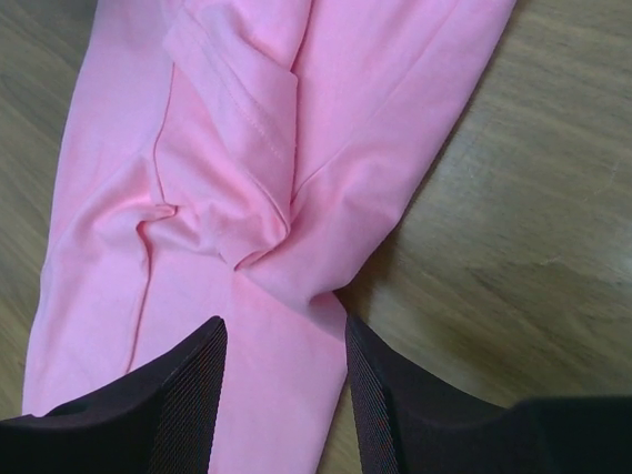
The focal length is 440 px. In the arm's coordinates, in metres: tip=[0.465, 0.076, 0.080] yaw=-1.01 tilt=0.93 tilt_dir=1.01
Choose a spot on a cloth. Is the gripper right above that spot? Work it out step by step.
Cloth: at (251, 139)
Going straight down, the gripper lands at: (356, 303)
Error right in the image ≈ -0.040 m
Error up in the image ≈ 0.075 m
Image right, in the arm's axes = (cos(yaw), sin(yaw)) = (cos(-1.01), sin(-1.01)) = (0.532, -0.847)
Image up, in the arm's axes = (-sin(yaw), cos(yaw)) = (0.847, 0.532)
Move = error right × image right + error up × image up = -0.040 × (0.532, -0.847) + 0.075 × (0.847, 0.532) = (0.042, 0.074) m
Target = tip + move = (0.465, 0.076) + (0.042, 0.074) = (0.507, 0.150) m
Distance to move = √(0.042² + 0.074²) = 0.085 m
Lined up (within 0.02 m)? 0.085 ≥ 0.02, so no
